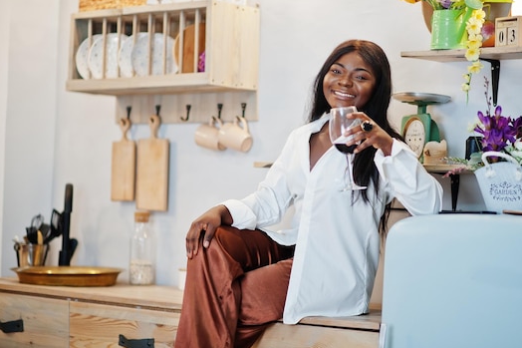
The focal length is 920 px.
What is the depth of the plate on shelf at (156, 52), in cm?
365.6
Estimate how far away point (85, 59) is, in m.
3.783
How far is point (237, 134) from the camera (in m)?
3.631
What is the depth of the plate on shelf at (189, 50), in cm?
357.8
